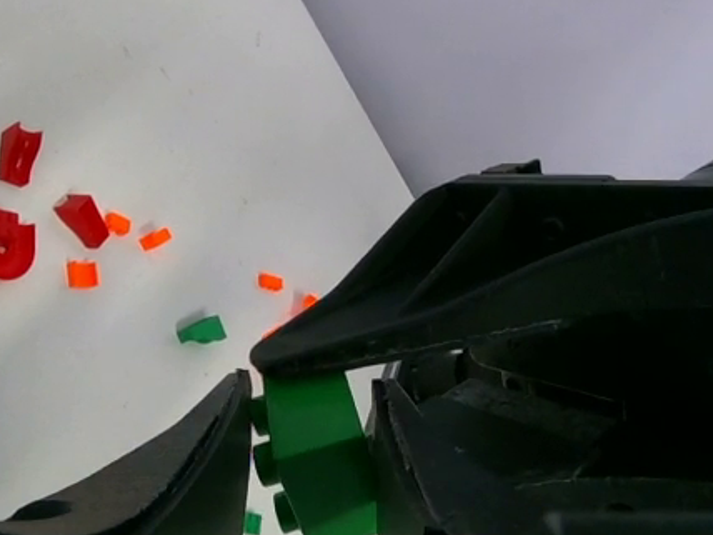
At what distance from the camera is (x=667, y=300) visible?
0.441 ft

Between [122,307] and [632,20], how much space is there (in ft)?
1.966

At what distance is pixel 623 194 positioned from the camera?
14.9cm

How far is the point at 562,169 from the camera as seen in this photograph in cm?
84.5

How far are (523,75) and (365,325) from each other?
0.699 m

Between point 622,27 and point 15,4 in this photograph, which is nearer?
point 15,4

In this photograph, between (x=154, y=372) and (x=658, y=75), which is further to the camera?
(x=658, y=75)

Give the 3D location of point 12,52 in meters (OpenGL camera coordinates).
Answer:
(-0.218, 0.136, -0.412)

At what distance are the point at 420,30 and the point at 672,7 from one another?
263 mm

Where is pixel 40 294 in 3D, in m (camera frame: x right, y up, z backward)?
(-0.191, -0.016, -0.387)

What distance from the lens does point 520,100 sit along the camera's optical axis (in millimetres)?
798

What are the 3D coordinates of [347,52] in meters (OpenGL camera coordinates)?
(-0.012, 0.261, -0.813)

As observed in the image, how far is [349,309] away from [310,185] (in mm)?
520

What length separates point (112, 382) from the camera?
415 millimetres

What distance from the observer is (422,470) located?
0.098m

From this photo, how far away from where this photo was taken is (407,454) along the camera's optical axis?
0.106m

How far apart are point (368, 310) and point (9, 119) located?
1.119 feet

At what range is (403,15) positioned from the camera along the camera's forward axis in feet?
2.513

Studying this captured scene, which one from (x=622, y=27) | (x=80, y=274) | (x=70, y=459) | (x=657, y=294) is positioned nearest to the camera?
(x=657, y=294)

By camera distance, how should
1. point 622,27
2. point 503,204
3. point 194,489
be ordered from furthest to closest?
point 622,27
point 503,204
point 194,489

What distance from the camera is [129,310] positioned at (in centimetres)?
44.1

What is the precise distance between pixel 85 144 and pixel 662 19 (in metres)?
0.592

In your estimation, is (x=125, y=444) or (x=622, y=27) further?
(x=622, y=27)
